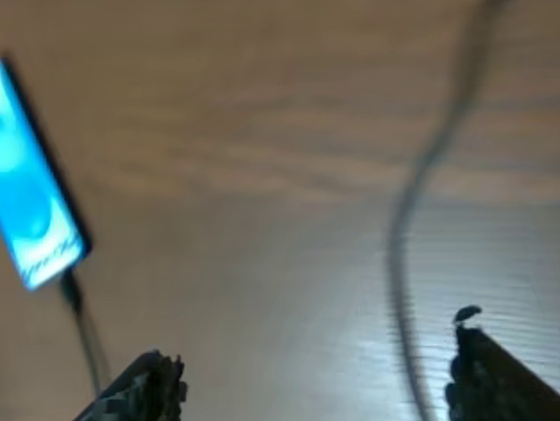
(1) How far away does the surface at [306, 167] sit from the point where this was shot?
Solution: 32.0 centimeters
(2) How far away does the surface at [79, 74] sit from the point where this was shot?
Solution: 39.0 centimeters
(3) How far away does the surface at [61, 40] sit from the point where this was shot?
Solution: 39.2 centimeters
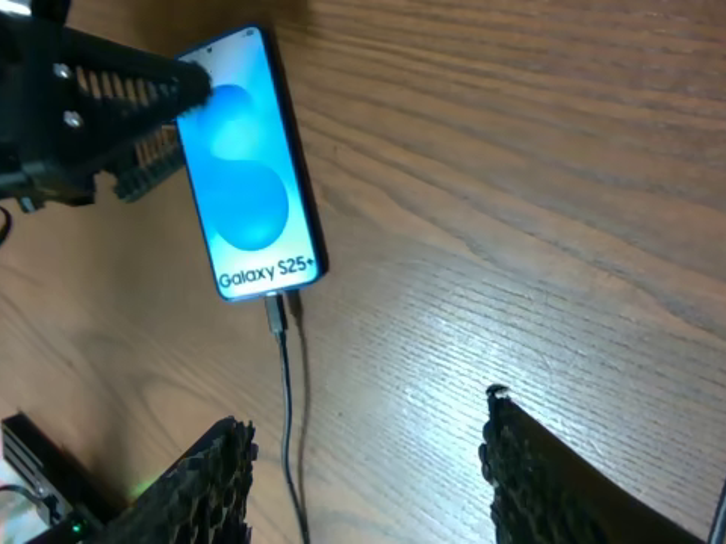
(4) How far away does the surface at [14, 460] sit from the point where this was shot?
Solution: 58.8 centimeters
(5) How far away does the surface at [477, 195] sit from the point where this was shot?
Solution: 23.7 centimeters
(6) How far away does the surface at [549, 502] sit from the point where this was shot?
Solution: 6.4 centimeters
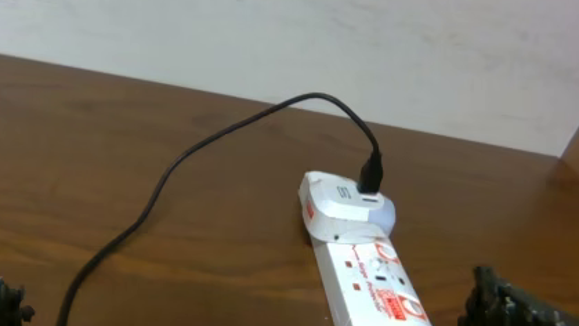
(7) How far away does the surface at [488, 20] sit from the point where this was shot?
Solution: 61.1 centimeters
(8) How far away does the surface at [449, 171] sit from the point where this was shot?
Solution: 57.9 centimeters
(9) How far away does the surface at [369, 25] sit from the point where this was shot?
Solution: 59.3 centimeters
